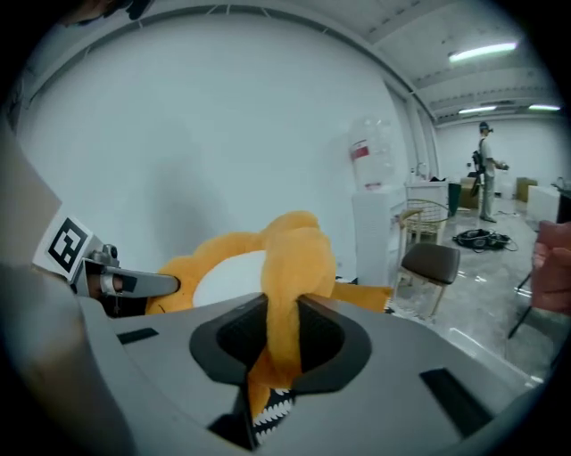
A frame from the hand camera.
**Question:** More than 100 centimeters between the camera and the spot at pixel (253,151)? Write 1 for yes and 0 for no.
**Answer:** 0

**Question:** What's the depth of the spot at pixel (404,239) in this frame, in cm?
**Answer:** 68.0 centimeters

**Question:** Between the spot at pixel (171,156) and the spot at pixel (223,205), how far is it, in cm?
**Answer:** 35.6 centimeters

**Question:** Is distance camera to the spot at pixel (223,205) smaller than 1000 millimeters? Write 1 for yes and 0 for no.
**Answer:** 1

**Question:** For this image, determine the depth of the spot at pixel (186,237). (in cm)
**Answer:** 56.3 centimeters

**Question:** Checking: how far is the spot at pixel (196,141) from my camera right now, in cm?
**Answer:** 51.8 centimeters

